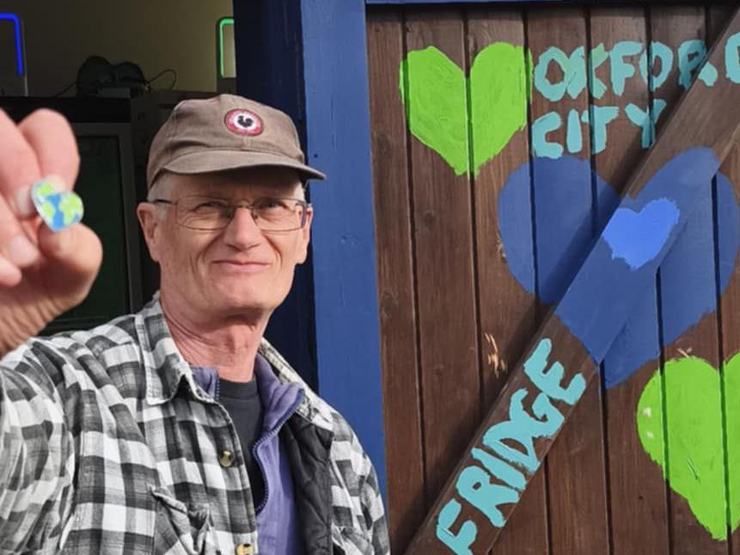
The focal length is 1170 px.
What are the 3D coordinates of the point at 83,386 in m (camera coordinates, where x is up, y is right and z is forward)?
(-0.14, -0.38, 1.54)

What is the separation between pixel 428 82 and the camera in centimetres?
238

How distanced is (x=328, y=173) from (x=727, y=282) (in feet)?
2.90

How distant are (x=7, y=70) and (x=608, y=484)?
2754mm

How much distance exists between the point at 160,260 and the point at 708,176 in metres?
1.22

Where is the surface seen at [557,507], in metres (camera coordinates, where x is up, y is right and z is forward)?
(-0.48, 0.39, 2.44)

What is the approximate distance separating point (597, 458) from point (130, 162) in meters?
2.13

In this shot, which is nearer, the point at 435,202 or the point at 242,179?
the point at 242,179

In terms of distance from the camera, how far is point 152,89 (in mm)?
4522

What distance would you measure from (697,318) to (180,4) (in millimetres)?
2833

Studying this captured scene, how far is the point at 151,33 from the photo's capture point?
14.9 feet

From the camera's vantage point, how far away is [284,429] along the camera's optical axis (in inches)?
70.8

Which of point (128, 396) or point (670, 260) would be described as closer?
point (128, 396)

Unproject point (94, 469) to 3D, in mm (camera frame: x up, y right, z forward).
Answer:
(-250, -358, 1521)

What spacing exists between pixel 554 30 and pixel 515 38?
88 millimetres

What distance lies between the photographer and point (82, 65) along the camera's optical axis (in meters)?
4.39

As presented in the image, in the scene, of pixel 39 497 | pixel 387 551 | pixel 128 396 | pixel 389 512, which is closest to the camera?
pixel 39 497

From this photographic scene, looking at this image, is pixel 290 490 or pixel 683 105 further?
pixel 683 105

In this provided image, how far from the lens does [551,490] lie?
7.98 feet

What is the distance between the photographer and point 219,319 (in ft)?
5.66

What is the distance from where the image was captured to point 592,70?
96.2 inches

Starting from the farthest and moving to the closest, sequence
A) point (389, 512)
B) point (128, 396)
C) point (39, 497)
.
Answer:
point (389, 512), point (128, 396), point (39, 497)

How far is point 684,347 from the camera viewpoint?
2473mm
